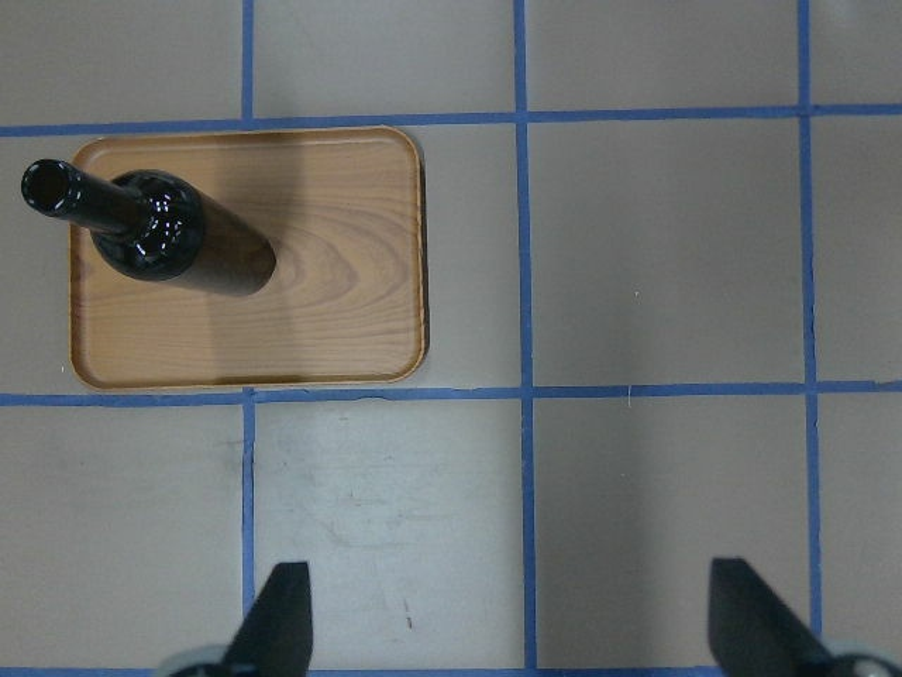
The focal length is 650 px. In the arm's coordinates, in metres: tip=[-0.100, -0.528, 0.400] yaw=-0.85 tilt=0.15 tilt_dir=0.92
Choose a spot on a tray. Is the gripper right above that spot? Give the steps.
Tray: pixel (338, 282)
Where the gripper would land: (484, 427)
Error right in the image ≈ -0.125 m
Error up in the image ≈ 0.126 m
Image right, in the arm's axes = (cos(yaw), sin(yaw)) = (cos(-0.85), sin(-0.85)) = (0.660, -0.751)
Image up, in the arm's axes = (-sin(yaw), cos(yaw)) = (0.751, 0.660)
Move = error right × image right + error up × image up = -0.125 × (0.660, -0.751) + 0.126 × (0.751, 0.660) = (0.012, 0.177) m
New position = tip + move = (-0.100, -0.528) + (0.012, 0.177) = (-0.088, -0.351) m
Distance to move = √(0.012² + 0.177²) = 0.177 m
Lined up (within 0.02 m)? 0.177 ≥ 0.02, so no
